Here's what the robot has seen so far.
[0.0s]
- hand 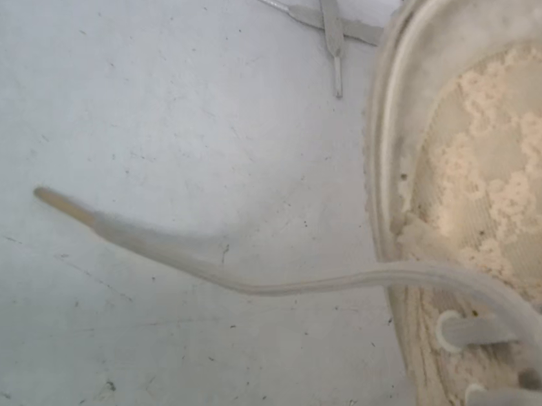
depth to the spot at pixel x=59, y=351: 14.4 centimeters
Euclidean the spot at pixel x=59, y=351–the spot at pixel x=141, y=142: 6.5 centimeters
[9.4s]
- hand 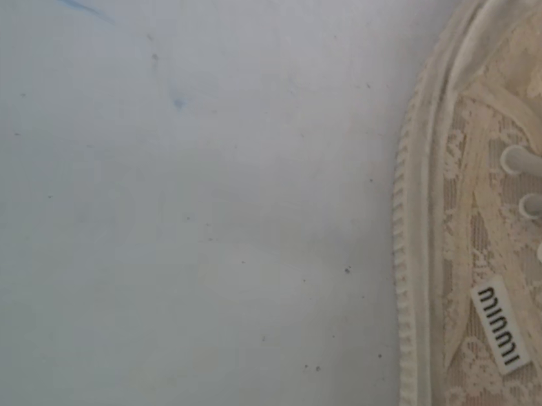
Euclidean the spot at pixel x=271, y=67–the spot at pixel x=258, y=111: 1.7 centimeters
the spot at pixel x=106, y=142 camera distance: 18.3 centimeters
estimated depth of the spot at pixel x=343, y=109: 17.7 centimeters
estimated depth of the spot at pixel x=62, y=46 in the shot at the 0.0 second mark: 17.6 centimeters
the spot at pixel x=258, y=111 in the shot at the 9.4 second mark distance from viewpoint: 18.0 centimeters
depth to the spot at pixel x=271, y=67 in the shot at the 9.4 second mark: 18.3 centimeters
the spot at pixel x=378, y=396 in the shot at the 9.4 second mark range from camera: 15.4 centimeters
